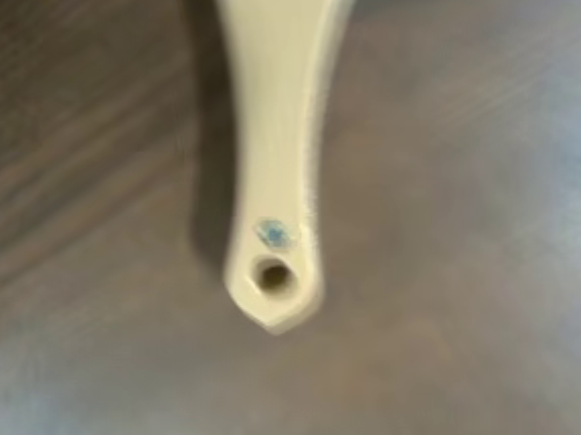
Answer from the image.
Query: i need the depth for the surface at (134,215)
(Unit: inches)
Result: 7.4 inches.
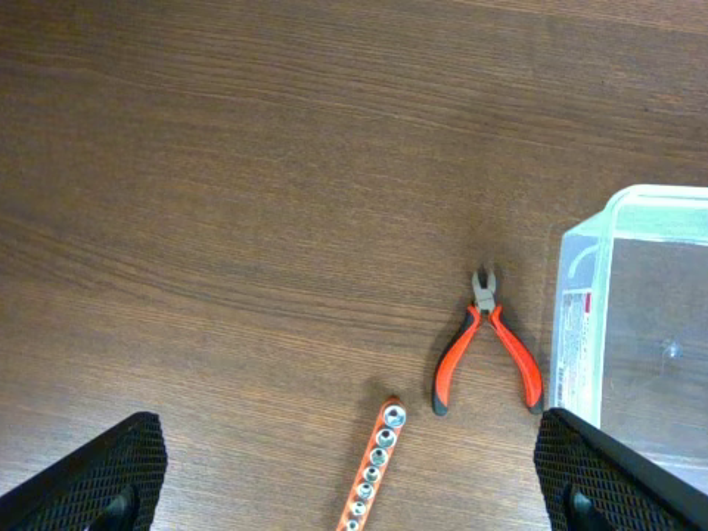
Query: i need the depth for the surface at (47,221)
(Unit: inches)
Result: 15.2 inches.
